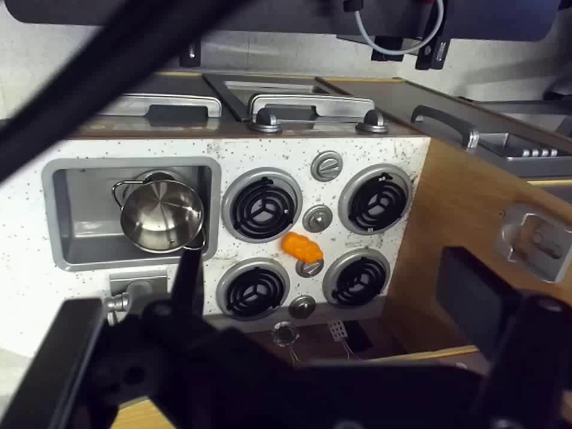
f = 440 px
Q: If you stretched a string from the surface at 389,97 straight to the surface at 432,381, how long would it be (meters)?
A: approximately 1.018 meters
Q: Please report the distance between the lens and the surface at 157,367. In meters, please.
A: approximately 0.112 meters
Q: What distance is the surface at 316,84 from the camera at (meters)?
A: approximately 1.067 meters
